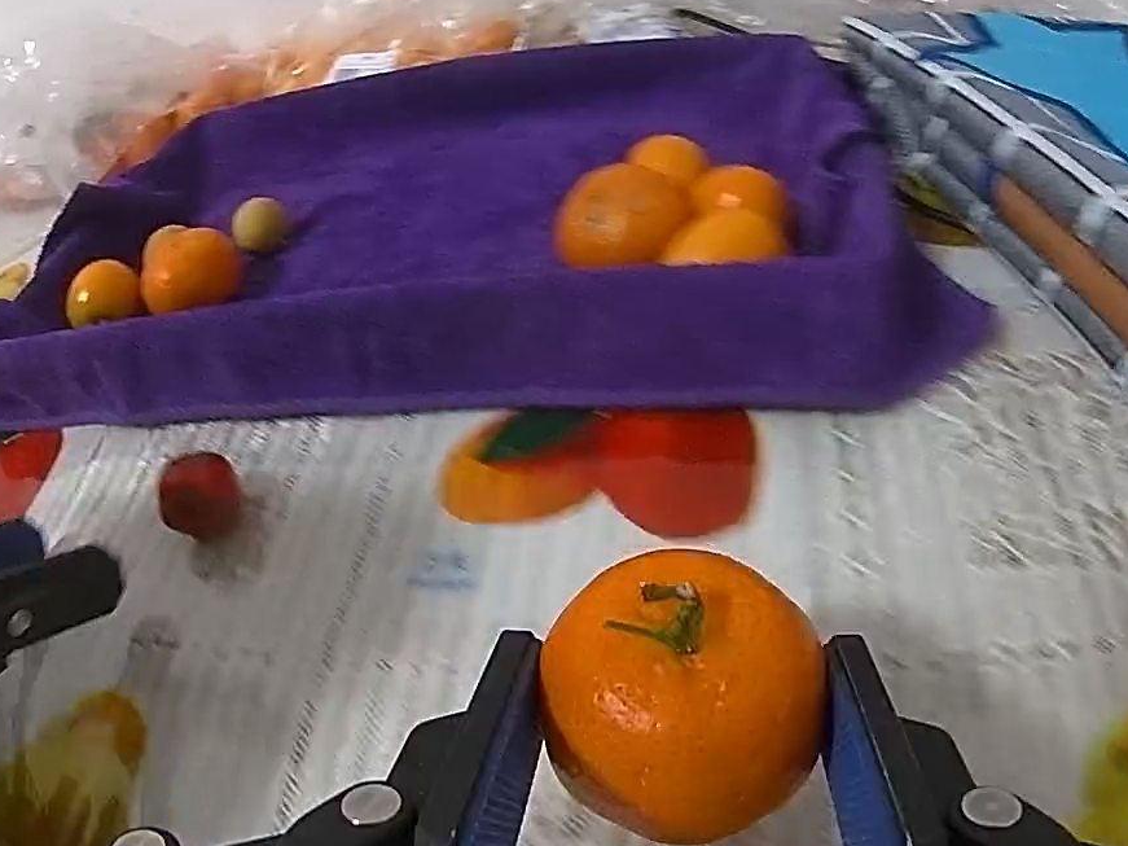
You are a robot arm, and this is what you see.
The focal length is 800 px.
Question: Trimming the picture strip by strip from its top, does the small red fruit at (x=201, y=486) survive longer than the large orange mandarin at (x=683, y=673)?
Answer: no

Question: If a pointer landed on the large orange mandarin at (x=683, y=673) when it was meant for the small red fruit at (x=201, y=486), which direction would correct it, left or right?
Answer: left

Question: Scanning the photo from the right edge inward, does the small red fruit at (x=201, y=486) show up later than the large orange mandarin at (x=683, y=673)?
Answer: yes

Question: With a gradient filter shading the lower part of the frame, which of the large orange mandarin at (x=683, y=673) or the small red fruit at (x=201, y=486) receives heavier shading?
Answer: the large orange mandarin

